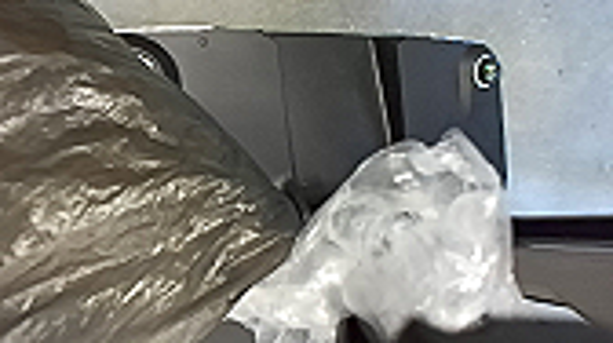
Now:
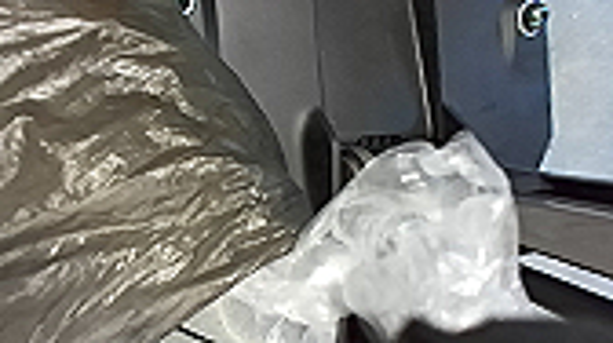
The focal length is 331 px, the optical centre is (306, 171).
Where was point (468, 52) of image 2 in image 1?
[430, 107]
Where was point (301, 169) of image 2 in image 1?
hidden
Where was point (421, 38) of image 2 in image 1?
[385, 94]
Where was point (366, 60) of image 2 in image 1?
[334, 118]
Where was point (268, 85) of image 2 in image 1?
hidden
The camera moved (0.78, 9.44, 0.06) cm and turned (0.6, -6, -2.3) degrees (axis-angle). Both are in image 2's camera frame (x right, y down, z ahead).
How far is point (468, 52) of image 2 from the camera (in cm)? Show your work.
Same point in image 1: (430, 107)
Lens distortion: small
Corrected for the turn = (430, 107) rotated by (-0.6, 6, 2.3) degrees = (474, 114)
Disparity in y = 114 - 52 = 62 px
Pixels from centre = 114 - 171 = -57 px
Depth = (focal length * move down - pixels from centre * move ahead) / disparity = (331 * 9.44 - (-57) * 0.06) / 62 = (3124.64 - (-3.42)) / 62 = 3128.06 / 62 = 50.5 cm
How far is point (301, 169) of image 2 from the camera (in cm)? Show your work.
Same point in image 1: hidden, so can't triangulate
Estimated depth: about 40.8 cm
